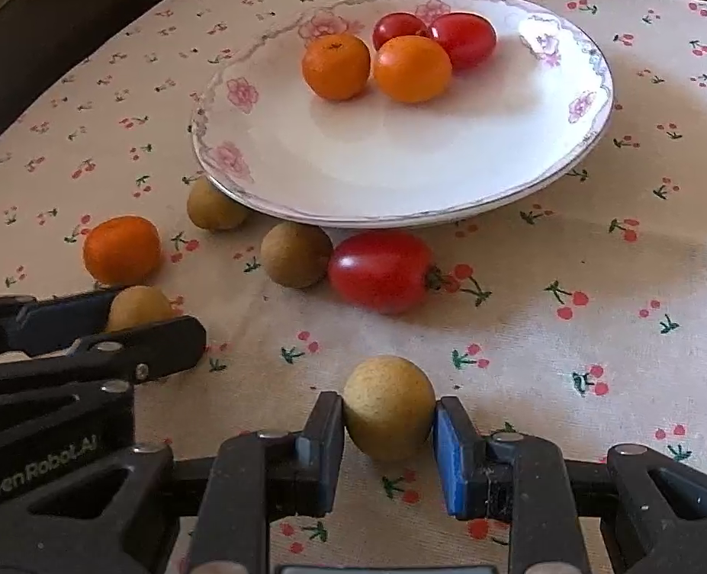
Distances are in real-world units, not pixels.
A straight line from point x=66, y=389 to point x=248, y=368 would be 3.2 in long.
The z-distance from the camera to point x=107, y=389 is 5.2 in.
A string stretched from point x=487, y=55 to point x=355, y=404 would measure 8.0 in.
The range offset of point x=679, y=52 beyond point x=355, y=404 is 5.0 in.
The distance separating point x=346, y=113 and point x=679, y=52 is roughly 7.6 in.
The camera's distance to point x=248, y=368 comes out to 7.9 in.
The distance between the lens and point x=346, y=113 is 10.5 in.
